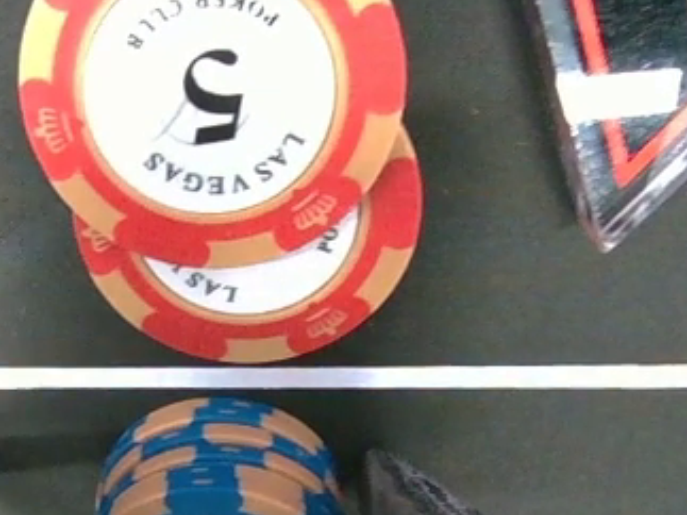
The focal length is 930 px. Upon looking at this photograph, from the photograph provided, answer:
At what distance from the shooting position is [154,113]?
97mm

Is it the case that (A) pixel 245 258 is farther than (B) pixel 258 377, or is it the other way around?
(B) pixel 258 377

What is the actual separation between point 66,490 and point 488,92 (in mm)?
91

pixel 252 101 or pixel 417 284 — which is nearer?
pixel 252 101

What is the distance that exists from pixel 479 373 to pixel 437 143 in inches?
1.47

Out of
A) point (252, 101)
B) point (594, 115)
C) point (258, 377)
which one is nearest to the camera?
point (252, 101)

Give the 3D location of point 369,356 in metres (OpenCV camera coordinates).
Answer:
(0.003, 0.015, 0.141)

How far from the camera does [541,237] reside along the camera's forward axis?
0.440 feet

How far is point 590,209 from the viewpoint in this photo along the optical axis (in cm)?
12.5

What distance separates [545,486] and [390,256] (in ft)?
0.21

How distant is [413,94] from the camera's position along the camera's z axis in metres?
0.12

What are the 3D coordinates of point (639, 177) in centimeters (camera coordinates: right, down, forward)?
(3.5, -0.9, 12.3)

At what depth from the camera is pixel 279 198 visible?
102 mm

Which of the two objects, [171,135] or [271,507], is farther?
[271,507]

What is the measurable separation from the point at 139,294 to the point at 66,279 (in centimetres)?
2.5

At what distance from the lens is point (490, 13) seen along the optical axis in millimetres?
120

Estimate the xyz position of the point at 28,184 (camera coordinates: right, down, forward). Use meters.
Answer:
(-0.043, -0.010, 0.123)

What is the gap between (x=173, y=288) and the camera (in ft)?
0.36

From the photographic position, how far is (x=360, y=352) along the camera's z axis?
0.14 m

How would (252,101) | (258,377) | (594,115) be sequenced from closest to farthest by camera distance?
(252,101) → (594,115) → (258,377)

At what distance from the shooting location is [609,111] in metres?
0.12

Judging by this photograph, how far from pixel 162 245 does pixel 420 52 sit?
0.136 ft
